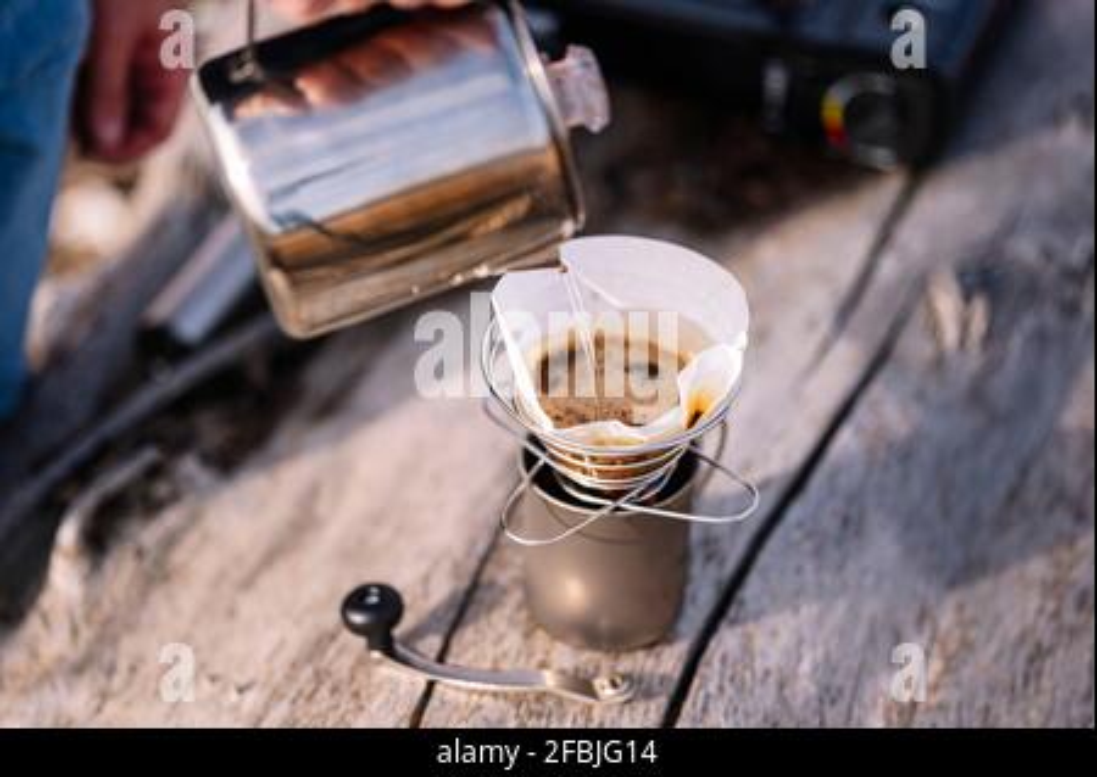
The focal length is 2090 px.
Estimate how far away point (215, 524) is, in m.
1.087
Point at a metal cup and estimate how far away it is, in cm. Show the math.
Position in the image: (605, 563)
Edges: (518, 522), (683, 585)
Apparent size = √((683 − 518)² + (585 − 522)²) = 177 px
Real size ≈ 8.1 cm
Depth = focal length × real size ÷ apparent size = 2090 × 8.1 ÷ 177 = 95.6 cm
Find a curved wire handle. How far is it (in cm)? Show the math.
Position in the image: (622, 500)
Edges: (510, 493), (759, 498)
Apparent size = √((759 − 510)² + (498 − 493)²) = 249 px
Real size ≈ 10.6 cm
Depth = focal length × real size ÷ apparent size = 2090 × 10.6 ÷ 249 = 89.0 cm
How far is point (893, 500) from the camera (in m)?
1.075
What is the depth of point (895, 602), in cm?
103.3
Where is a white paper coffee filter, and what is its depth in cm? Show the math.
Position in the image: (615, 295)
Edges: (496, 315), (747, 332)
Apparent size = √((747 − 496)² + (332 − 315)²) = 252 px
Real size ≈ 10.8 cm
Depth = focal length × real size ÷ apparent size = 2090 × 10.8 ÷ 252 = 89.6 cm
